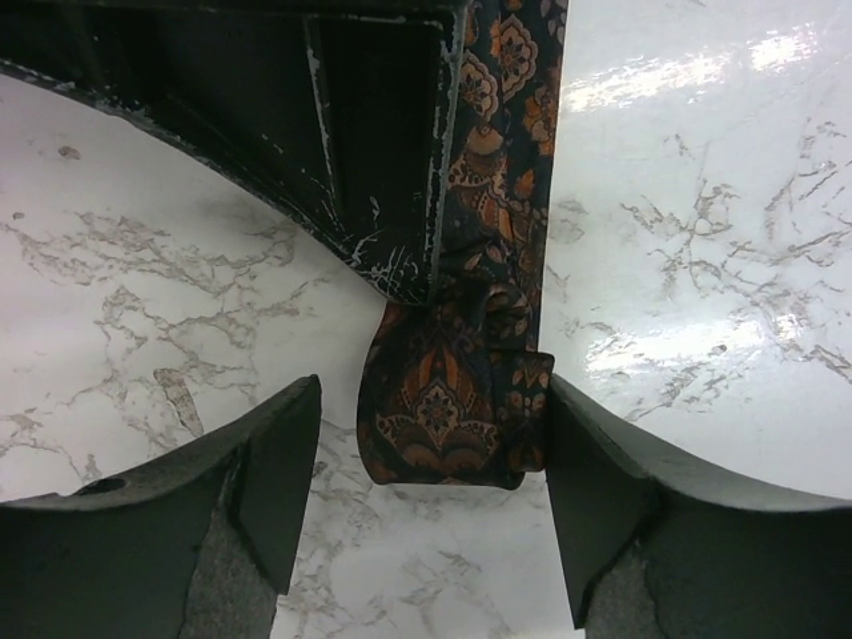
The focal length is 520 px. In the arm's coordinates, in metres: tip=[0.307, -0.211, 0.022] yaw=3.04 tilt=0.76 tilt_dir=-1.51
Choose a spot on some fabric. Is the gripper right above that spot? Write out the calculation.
Fabric: pixel (457, 378)
Spot straight below the gripper: (427, 387)
Error right in the picture ~ 0.010 m
Error up in the picture ~ 0.007 m
Picture right, in the arm's axes = (cos(yaw), sin(yaw)) = (cos(3.04), sin(3.04)) = (-0.995, 0.101)
Picture up, in the arm's axes = (-sin(yaw), cos(yaw)) = (-0.101, -0.995)
Move = error right * picture right + error up * picture up = 0.010 * (-0.995, 0.101) + 0.007 * (-0.101, -0.995) = (-0.011, -0.006) m
Goal = tip + move = (0.307, -0.211) + (-0.011, -0.006) = (0.296, -0.217) m
Distance to move = sqrt((-0.011)**2 + (-0.006)**2) = 0.013 m
Lined up (within 0.02 m)? 0.013 < 0.02, so yes
